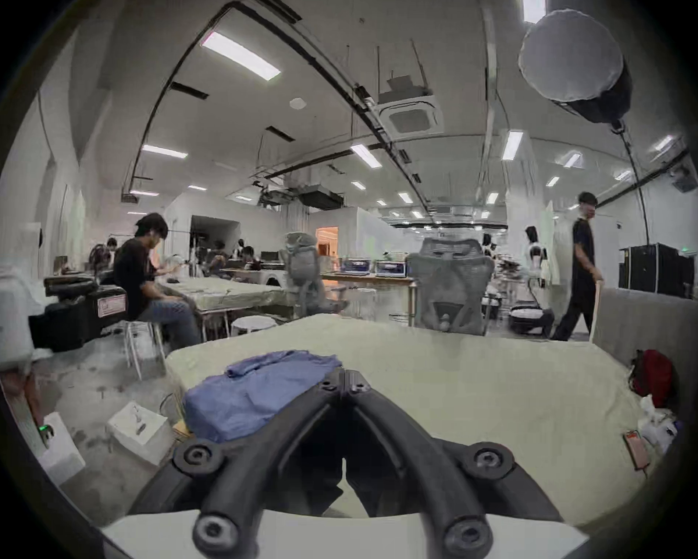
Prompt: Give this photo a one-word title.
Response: Workshop

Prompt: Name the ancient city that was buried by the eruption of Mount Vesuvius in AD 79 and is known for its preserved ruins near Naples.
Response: Pompeii

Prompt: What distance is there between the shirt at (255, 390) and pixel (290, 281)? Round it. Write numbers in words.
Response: one hundred sixty-two centimetres

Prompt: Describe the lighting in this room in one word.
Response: Bright

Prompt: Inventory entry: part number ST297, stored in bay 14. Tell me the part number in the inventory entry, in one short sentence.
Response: The part number is ST297.

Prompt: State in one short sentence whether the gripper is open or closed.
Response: The gripper is closed.

